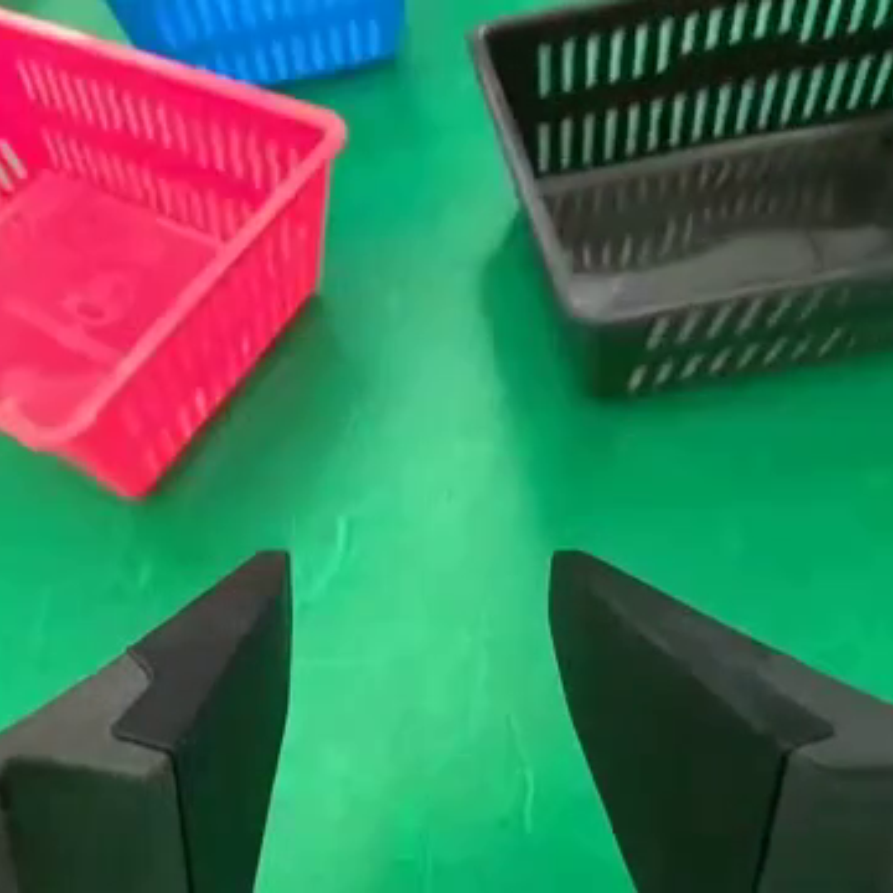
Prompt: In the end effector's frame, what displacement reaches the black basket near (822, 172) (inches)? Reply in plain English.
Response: Relative to the jaws and in their own frame, the black basket near (822, 172) is 5.4 inches right, 2.1 inches up and 6.5 inches forward.

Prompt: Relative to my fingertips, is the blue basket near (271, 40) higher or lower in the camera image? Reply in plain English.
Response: In the camera image, the blue basket near (271, 40) appears higher than the fingertips.

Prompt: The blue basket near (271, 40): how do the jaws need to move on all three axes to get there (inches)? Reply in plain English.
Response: The TCP reaches the blue basket near (271, 40) after a tool-frame translation of 1.4 inches left, 3.8 inches up and 8.7 inches forward.

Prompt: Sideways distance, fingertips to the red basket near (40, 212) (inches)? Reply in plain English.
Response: The side-to-side move that centers the gripper on the red basket near (40, 212) is 4.6 inches left.

